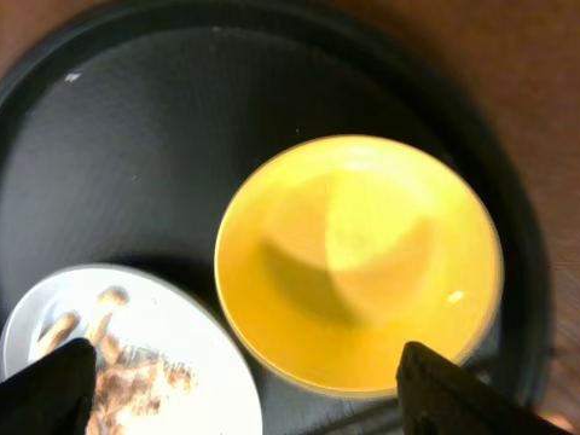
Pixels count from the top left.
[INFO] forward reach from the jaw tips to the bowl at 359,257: 11 cm.
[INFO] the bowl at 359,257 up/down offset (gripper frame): Down: 4 cm.
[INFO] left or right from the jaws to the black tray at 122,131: Left.
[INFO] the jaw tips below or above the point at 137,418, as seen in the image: Above.
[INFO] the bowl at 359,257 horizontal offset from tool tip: Right: 6 cm.
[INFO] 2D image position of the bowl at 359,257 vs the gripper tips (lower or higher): Higher.
